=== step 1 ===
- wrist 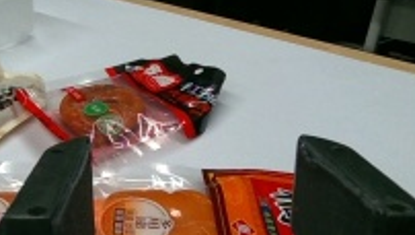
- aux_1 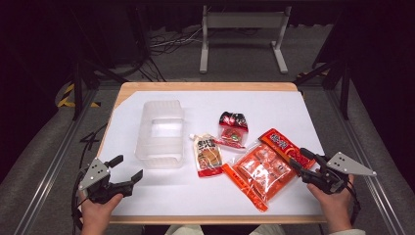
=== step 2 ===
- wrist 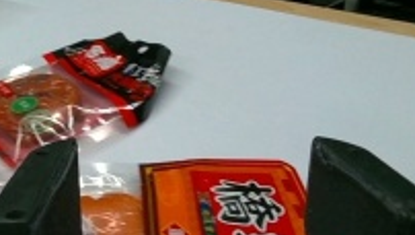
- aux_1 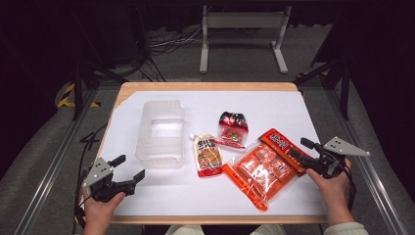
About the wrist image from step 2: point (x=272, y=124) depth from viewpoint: 29.7cm.
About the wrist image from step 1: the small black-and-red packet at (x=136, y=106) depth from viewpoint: 31.9cm.
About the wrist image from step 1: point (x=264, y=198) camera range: 25.6cm.
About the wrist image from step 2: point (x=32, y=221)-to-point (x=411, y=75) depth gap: 28.6cm.
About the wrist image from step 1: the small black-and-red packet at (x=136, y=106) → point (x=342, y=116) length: 16.3cm.
